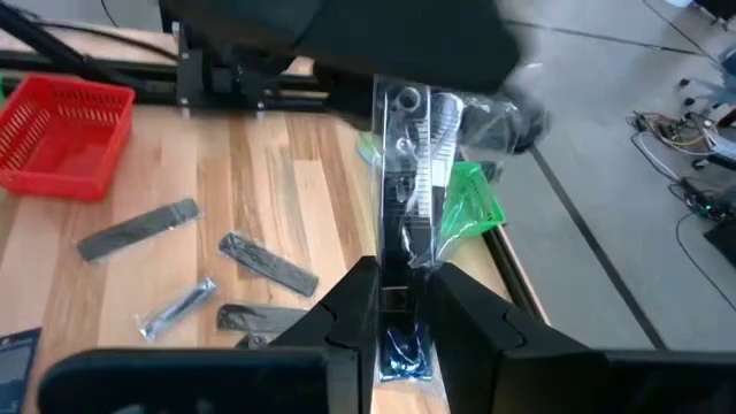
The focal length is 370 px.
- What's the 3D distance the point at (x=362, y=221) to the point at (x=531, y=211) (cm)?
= 175.2
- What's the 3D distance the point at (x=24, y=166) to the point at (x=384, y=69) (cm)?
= 53.8
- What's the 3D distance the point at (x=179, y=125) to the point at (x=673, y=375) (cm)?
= 60.0
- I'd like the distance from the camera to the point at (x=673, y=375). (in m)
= 0.035
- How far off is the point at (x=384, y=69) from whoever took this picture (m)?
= 0.070
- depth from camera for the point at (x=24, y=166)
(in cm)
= 42.8
